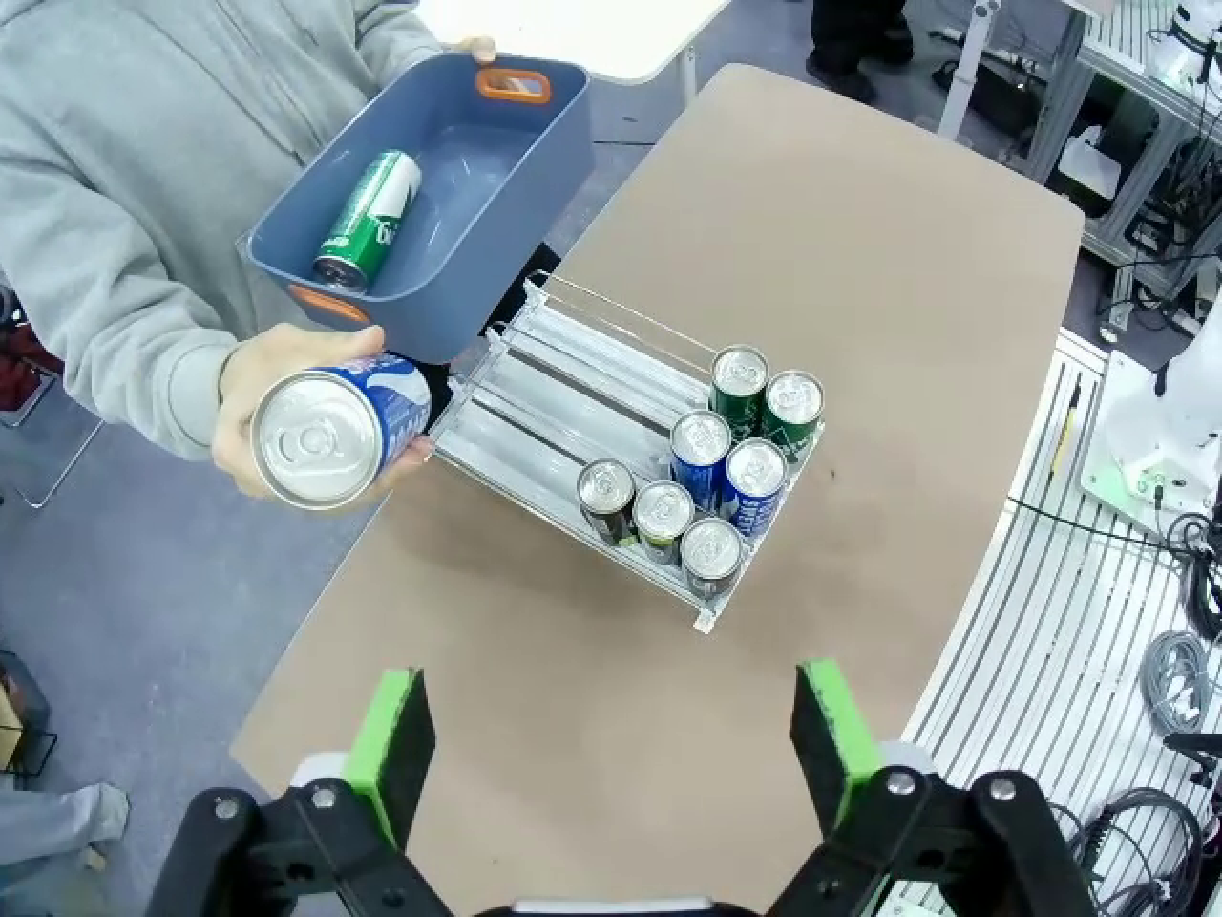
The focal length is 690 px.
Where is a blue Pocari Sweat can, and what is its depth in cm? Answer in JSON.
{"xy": [701, 430], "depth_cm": 57.7}
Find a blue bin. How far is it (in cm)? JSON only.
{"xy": [451, 96], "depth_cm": 62.5}
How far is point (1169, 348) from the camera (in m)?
1.609
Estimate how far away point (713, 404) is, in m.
0.637
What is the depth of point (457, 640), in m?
0.680
